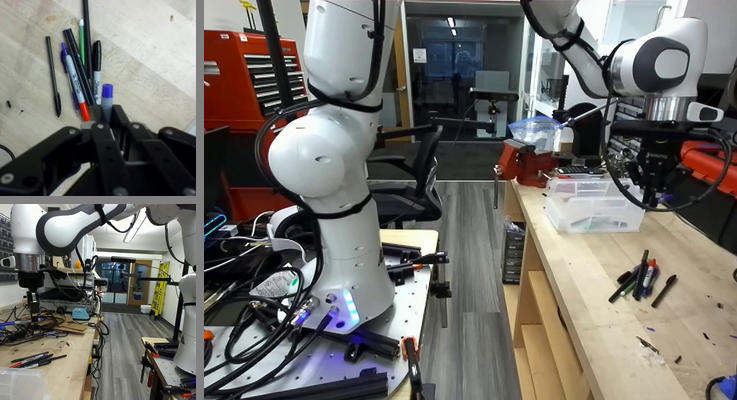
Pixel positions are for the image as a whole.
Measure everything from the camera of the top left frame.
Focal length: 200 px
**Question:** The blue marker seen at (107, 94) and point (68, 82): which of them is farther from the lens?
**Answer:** point (68, 82)

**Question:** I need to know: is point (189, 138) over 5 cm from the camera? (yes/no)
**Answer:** yes

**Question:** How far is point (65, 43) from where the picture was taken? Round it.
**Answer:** roughly 34 cm

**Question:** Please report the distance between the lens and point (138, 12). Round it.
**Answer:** roughly 33 cm

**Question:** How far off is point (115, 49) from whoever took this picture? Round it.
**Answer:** roughly 35 cm

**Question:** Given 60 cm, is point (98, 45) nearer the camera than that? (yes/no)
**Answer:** yes

